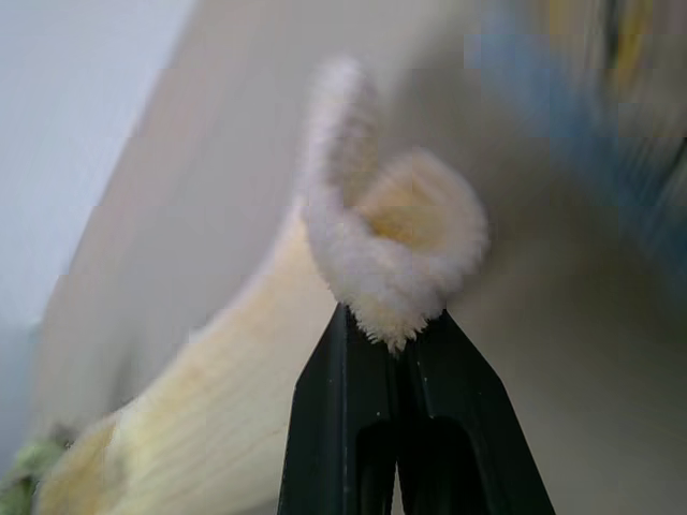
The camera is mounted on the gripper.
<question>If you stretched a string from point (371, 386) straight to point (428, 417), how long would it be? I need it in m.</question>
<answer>0.009 meters</answer>
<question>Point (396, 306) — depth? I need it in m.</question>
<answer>0.068 meters</answer>
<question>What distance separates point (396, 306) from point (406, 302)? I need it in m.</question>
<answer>0.002 meters</answer>
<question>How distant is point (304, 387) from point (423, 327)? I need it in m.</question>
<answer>0.021 meters</answer>
